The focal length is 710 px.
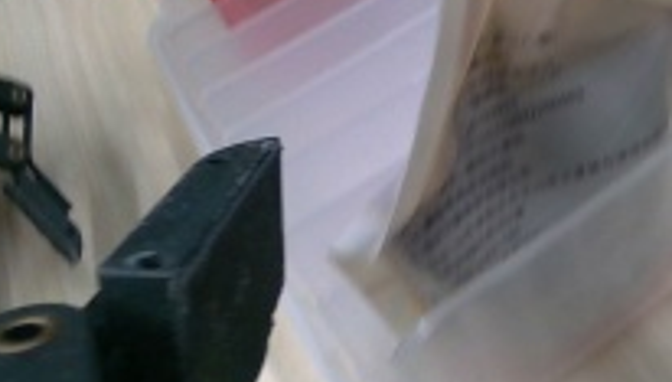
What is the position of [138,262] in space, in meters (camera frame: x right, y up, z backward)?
(-0.019, -0.007, -0.072)

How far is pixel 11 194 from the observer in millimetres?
285

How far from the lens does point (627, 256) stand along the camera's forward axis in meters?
0.17

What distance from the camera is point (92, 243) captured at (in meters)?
0.32

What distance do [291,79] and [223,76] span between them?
1.08 inches

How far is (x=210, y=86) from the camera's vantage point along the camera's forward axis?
293 mm

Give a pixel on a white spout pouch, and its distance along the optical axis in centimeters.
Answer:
[556,119], 14.4 centimeters

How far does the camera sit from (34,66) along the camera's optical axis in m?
0.43

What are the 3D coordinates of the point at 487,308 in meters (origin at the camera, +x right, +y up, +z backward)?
(0.032, -0.025, -0.148)

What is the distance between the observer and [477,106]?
142 mm

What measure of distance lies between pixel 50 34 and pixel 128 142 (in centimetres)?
13.7

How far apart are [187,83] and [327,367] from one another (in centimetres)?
14.9

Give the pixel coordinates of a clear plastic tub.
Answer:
(262, 70)

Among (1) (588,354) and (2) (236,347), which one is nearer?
(2) (236,347)

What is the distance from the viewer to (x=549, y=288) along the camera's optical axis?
6.26 inches

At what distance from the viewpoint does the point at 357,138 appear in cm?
29.1

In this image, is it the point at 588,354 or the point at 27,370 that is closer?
the point at 27,370

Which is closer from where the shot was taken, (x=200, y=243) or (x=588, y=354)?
(x=200, y=243)

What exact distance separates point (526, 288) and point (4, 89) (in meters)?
0.23
